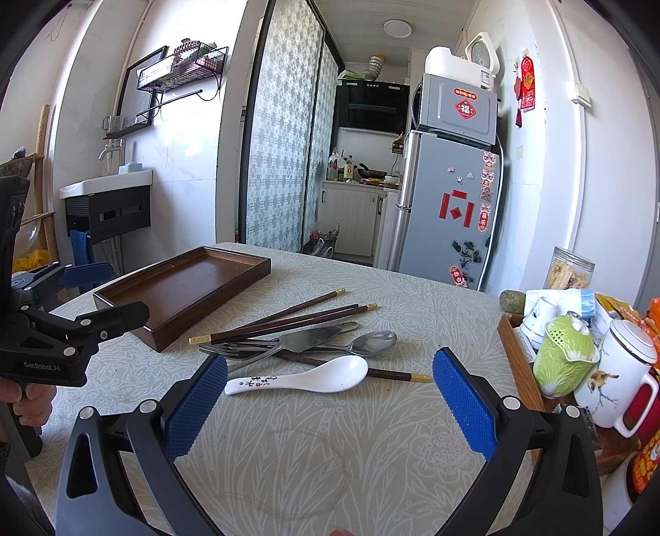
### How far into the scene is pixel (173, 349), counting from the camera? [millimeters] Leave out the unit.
238

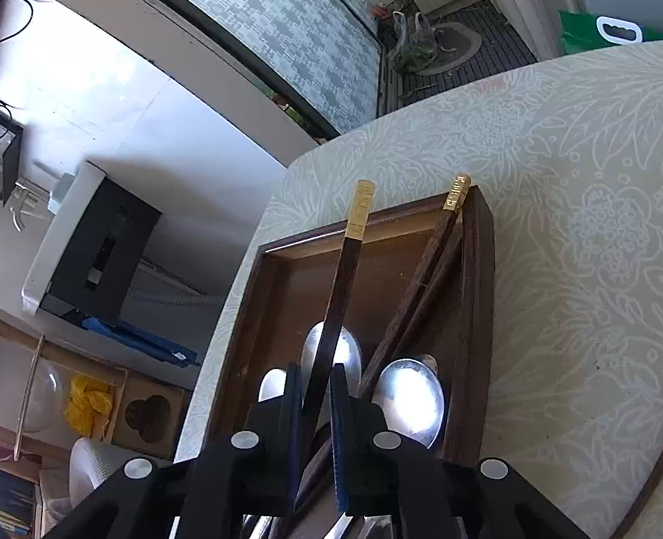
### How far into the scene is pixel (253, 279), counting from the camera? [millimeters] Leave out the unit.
265

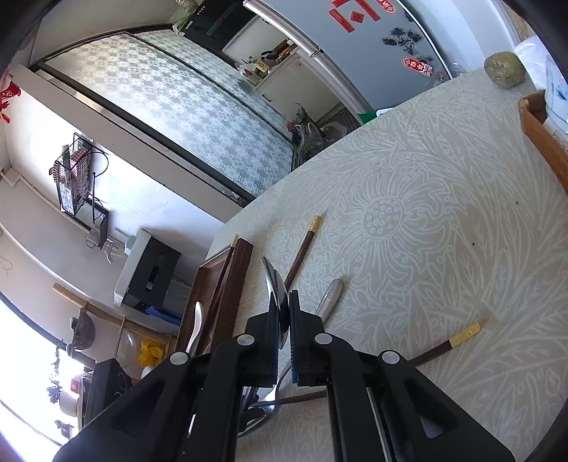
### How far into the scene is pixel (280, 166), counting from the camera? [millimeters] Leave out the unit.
1464

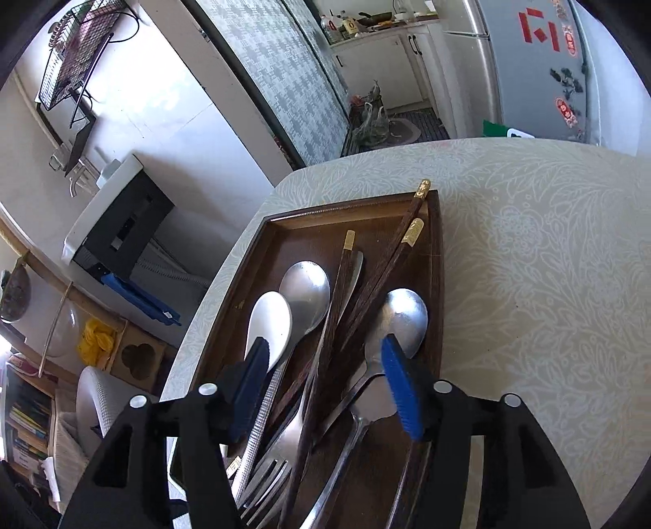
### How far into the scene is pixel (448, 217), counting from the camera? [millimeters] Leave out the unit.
194

